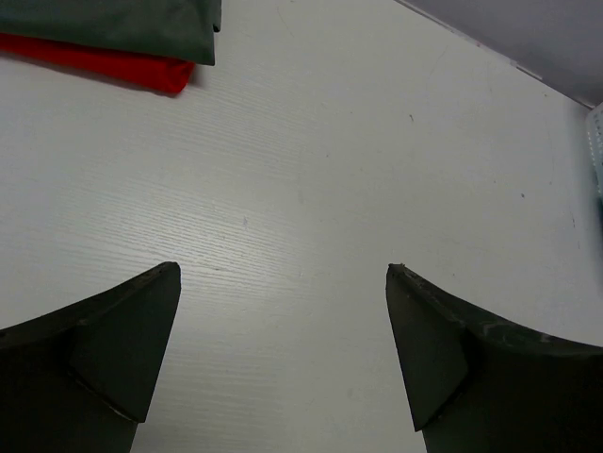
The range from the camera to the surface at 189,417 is 29 cm.
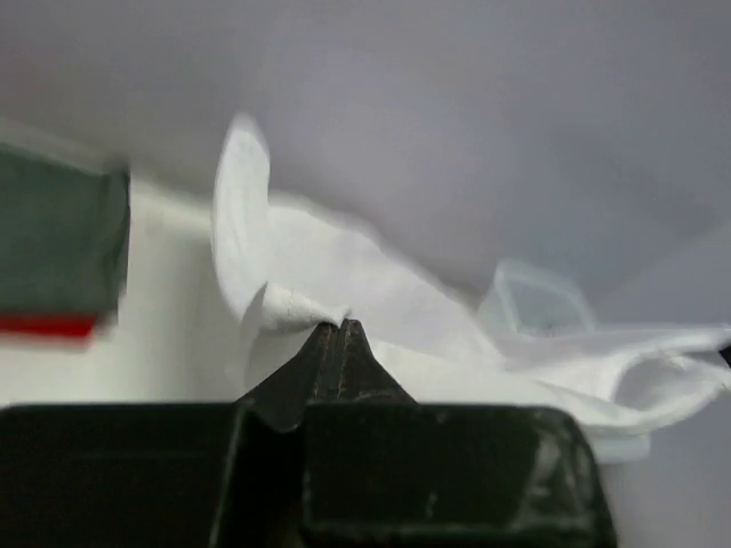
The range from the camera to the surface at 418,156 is 65 cm.
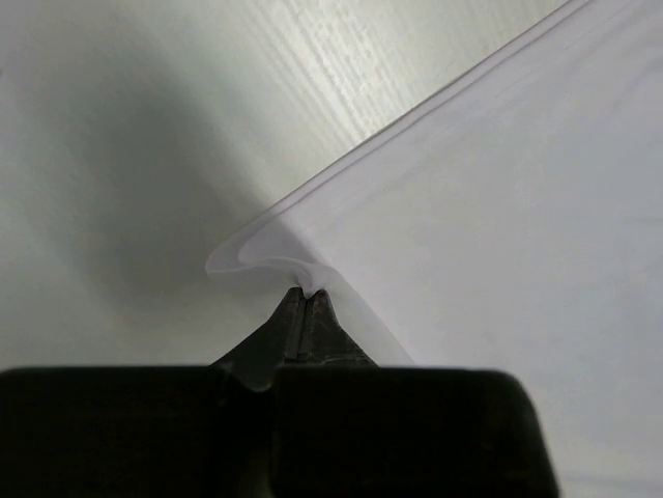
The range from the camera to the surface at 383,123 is 19 cm.
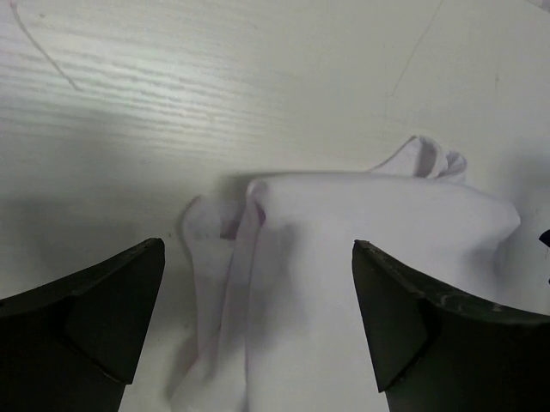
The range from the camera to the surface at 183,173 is 18 cm.
